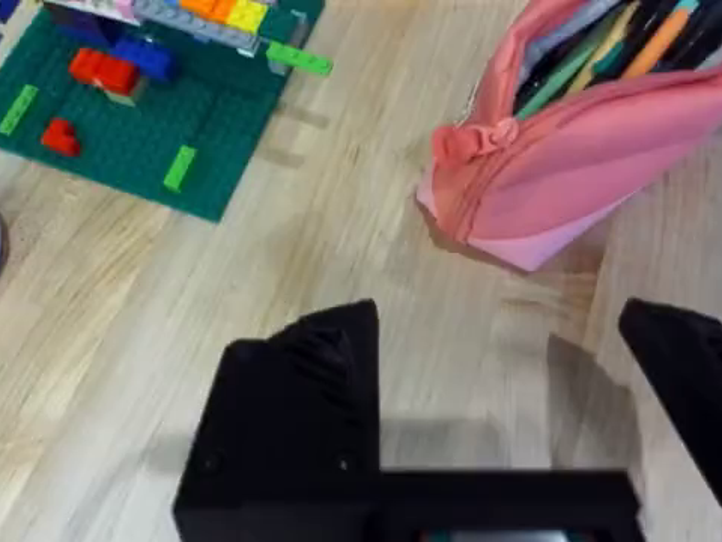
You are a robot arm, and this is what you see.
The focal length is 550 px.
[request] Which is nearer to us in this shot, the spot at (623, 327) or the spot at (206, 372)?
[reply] That's the spot at (623, 327).
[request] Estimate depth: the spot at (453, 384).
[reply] Somewhere near 26.8 centimeters.
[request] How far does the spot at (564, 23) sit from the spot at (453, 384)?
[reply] Approximately 17.6 centimeters.
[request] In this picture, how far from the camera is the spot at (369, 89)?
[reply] I'd say 32.4 centimeters.
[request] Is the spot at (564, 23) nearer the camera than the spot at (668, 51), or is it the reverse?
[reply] The spot at (564, 23) is closer to the camera.
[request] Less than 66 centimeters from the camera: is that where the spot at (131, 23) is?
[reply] Yes
